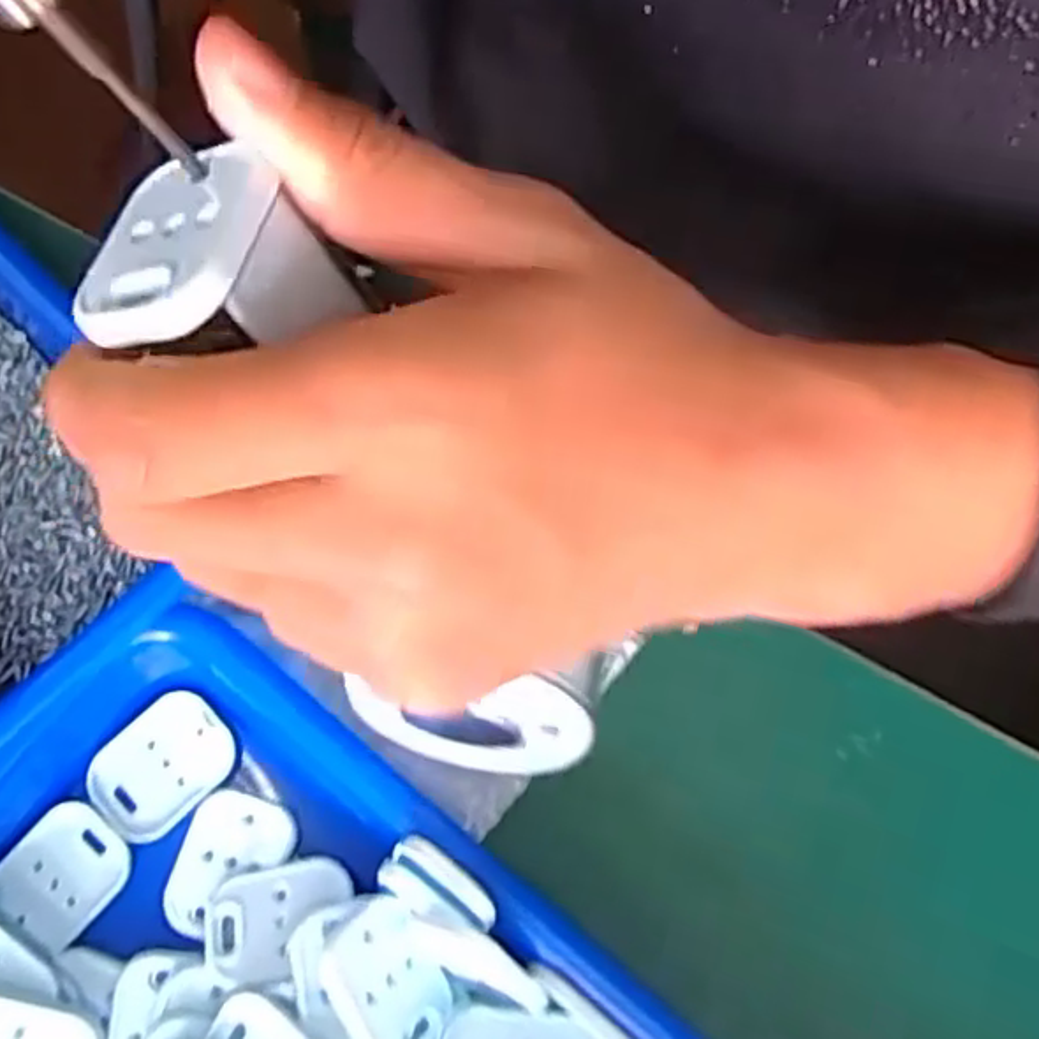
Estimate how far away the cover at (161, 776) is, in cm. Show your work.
Endpoints: (104, 817), (218, 715)
Real size ~ 4.4 cm
Apparent size = sqrt((218 - 104)**2 + (817 - 715)**2) = 153 px
Focal length ~ 1070 px
Distance from the camera = focal length * real size / apparent size = 1070 * 4.4 / 153 = 30.8 cm
